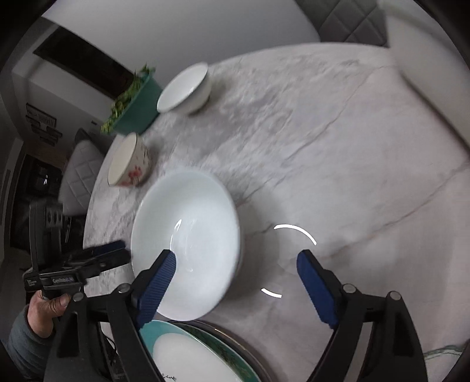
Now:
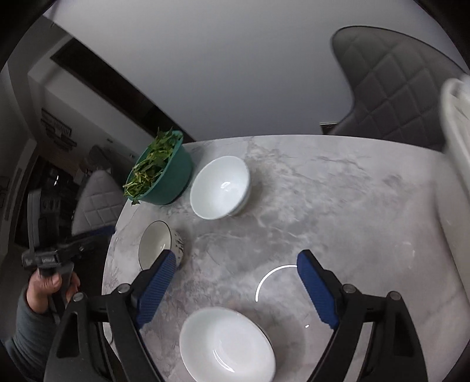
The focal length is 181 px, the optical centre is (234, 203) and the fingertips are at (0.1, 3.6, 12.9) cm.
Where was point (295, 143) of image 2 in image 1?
[256, 56]
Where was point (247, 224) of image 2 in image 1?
[210, 115]
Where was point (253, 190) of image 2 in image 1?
[217, 92]
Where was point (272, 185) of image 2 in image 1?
[234, 83]
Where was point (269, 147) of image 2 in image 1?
[233, 64]
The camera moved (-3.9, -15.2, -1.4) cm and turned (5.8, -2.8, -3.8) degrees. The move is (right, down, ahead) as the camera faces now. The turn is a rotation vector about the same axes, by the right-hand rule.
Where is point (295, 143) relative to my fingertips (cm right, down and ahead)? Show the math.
In image 1: (256, 56)
Lens distortion: too large to triangulate
Depth by eye ≈ 31.4 cm
Right of the camera ≈ 11.3 cm
Down from the camera ≈ -11.2 cm
From the fingertips = (right, down, depth) − fingertips = (11.3, -11.2, 31.4) − (0.1, 3.6, 12.9) = (11.2, -14.8, 18.5) cm
Between the fingers? no
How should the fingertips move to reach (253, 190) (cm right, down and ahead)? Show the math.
In image 1: (217, 92)
Lens distortion: too large to triangulate
Depth by eye ≈ 32.1 cm
Right of the camera = (x − centre x) × depth / focal length = (253 − 234) × 32.1 / 181 = 3.4 cm
Down from the camera = (y − centre y) × depth / focal length = (190 − 203) × 32.1 / 181 = -2.3 cm
From the fingertips = (right, down, depth) − fingertips = (3.4, -2.3, 32.1) − (0.1, 3.6, 12.9) = (3.3, -5.9, 19.2) cm
Between the fingers? no
